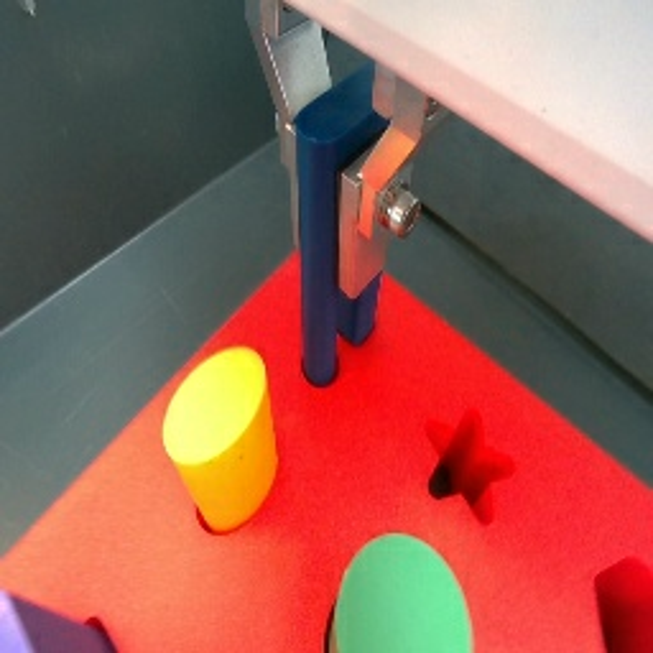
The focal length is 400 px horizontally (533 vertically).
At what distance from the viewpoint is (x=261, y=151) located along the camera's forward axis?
34.1cm

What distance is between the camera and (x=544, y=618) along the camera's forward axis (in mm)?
139

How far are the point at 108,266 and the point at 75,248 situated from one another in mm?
22

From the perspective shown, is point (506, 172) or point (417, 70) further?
point (506, 172)

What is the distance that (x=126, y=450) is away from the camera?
166 mm

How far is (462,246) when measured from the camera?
0.292m

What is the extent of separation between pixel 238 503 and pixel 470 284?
0.202m

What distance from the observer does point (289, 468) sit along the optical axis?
163 mm

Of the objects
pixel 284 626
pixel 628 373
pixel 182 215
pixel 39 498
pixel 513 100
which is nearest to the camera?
pixel 513 100

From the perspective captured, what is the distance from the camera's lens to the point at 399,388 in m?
0.180

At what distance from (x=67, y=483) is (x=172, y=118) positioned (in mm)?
191

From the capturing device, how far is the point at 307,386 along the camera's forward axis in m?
0.181

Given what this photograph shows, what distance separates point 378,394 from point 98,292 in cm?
20.2

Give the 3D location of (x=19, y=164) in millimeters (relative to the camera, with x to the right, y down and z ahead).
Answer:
(-175, -71, 230)

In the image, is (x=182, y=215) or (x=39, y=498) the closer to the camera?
(x=39, y=498)

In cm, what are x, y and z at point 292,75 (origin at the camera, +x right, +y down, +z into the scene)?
(-0.8, -5.6, 11.8)

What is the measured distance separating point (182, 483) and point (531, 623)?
13.5cm

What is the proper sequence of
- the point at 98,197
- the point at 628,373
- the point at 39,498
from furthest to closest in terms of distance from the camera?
the point at 98,197 → the point at 628,373 → the point at 39,498

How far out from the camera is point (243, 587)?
143 mm

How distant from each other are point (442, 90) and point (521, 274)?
224mm

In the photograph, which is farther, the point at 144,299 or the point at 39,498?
the point at 144,299

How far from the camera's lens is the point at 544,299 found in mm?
259

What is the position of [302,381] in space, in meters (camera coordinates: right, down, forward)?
(-0.008, 0.019, 0.182)
